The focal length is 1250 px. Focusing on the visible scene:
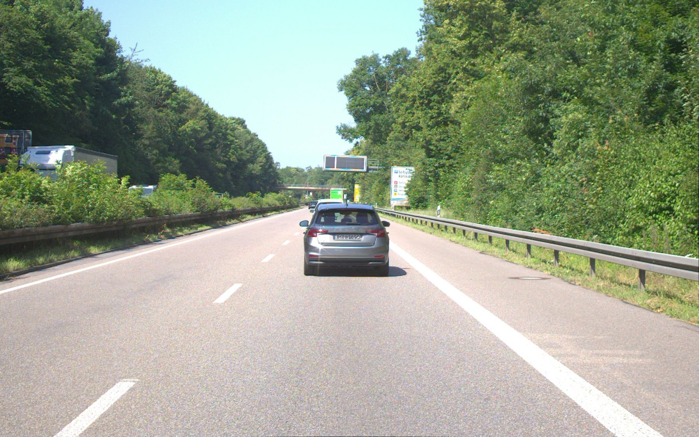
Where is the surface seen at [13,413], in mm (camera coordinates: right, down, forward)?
(-2336, 1387, 8728)

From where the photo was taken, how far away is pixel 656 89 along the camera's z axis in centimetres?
3496

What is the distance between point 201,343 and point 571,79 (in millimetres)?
30149

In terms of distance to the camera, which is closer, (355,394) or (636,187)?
(355,394)

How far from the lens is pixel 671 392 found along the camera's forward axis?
9.94 m

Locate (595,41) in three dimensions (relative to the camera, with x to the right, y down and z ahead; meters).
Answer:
(7.88, -5.43, 39.58)

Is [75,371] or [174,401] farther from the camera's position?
[75,371]

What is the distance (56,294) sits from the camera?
1911cm

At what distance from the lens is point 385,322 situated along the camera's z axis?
51.2 ft

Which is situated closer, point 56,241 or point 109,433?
point 109,433

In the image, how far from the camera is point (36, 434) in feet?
26.0

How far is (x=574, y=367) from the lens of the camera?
11442mm

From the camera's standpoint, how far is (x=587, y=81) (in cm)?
3646

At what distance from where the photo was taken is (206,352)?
40.2 feet

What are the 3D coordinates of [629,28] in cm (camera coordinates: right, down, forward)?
(904, -588, 3992)

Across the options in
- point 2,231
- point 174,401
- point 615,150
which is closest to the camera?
point 174,401

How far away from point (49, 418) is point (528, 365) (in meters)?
4.77

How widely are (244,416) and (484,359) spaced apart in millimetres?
3770

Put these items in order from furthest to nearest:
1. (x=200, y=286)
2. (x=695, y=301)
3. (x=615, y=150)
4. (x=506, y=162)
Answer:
(x=506, y=162)
(x=615, y=150)
(x=200, y=286)
(x=695, y=301)

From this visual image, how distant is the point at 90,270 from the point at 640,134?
49.9ft

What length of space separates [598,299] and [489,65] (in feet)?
197

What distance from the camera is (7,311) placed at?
16.4 meters

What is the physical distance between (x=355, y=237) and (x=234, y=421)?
1513cm
